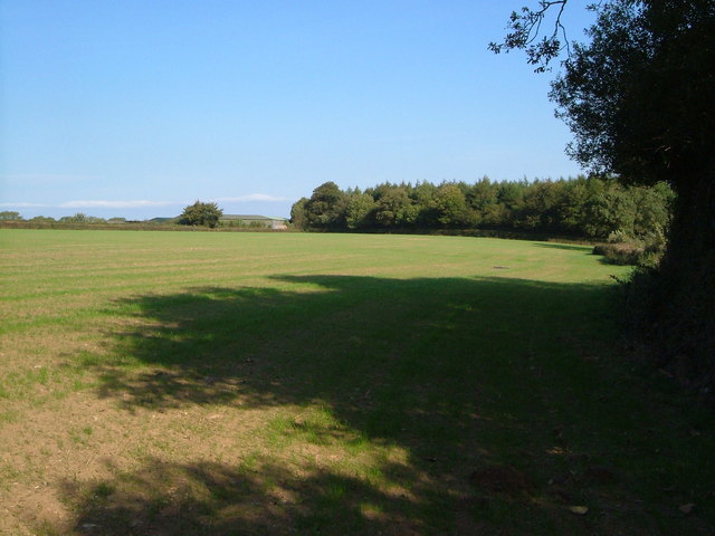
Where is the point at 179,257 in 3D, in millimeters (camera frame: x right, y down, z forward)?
(-11248, -670, 34875)

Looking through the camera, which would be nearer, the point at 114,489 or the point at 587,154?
the point at 114,489

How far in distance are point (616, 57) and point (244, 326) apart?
9861mm

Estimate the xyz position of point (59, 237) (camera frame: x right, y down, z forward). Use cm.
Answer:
(-3131, -323, 5809)

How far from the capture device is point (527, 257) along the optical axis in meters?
47.6

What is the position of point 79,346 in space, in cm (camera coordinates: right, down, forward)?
(-510, 145, 1016)

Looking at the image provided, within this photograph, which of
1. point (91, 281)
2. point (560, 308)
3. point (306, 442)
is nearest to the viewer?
point (306, 442)

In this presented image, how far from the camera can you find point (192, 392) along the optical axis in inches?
305

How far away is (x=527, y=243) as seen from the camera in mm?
78125

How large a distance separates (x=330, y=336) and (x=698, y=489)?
7718 mm

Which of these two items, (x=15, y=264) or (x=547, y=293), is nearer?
(x=547, y=293)

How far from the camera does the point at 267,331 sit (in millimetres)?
12297

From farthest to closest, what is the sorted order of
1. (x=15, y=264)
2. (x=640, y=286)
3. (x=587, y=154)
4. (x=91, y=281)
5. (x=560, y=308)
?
(x=15, y=264) > (x=91, y=281) > (x=560, y=308) > (x=587, y=154) > (x=640, y=286)

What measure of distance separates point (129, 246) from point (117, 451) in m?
43.4

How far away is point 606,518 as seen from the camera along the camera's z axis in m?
4.73

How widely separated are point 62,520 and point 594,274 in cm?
3225

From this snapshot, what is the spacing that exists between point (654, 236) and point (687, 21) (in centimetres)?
2562

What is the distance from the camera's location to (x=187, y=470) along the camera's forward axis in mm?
5320

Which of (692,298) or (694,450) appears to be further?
(692,298)

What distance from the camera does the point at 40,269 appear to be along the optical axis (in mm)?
23828

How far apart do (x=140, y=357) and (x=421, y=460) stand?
19.0 ft

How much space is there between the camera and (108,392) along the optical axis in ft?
24.9

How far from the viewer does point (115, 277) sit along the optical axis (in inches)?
872
